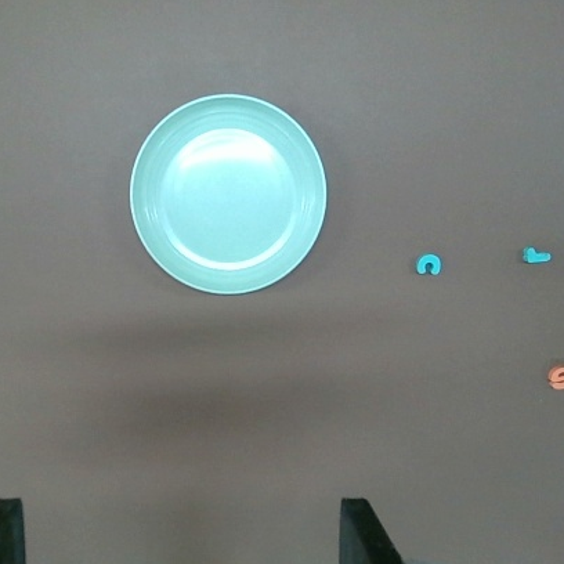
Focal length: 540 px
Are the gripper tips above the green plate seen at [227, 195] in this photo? No
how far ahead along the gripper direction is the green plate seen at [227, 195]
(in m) Approx. 0.406 metres
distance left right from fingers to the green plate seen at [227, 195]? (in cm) Right by 2.0 centimetres
